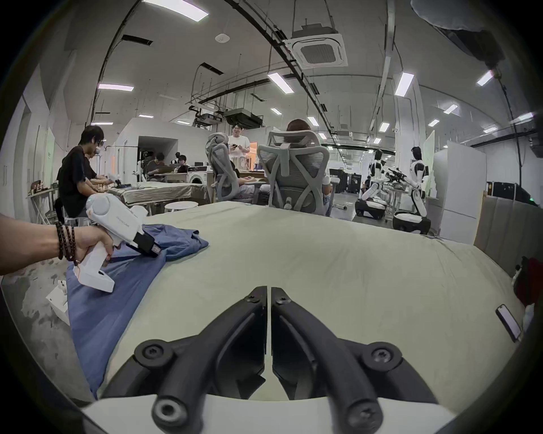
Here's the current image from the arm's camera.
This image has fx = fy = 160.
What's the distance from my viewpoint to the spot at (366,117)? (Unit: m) 5.50 m.
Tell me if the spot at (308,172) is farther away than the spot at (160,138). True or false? False.
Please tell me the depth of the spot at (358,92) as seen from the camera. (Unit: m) 4.48 m.
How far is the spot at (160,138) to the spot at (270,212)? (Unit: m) 6.85 m.
